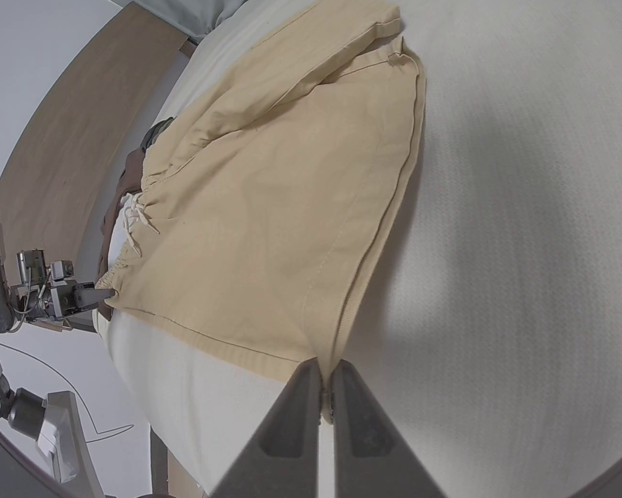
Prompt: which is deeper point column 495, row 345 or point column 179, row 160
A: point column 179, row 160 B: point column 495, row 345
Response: A: point column 179, row 160

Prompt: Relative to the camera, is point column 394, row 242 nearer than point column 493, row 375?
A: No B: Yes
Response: A: No

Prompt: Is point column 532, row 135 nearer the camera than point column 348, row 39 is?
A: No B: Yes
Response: B: Yes

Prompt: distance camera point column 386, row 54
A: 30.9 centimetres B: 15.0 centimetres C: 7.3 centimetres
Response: B: 15.0 centimetres

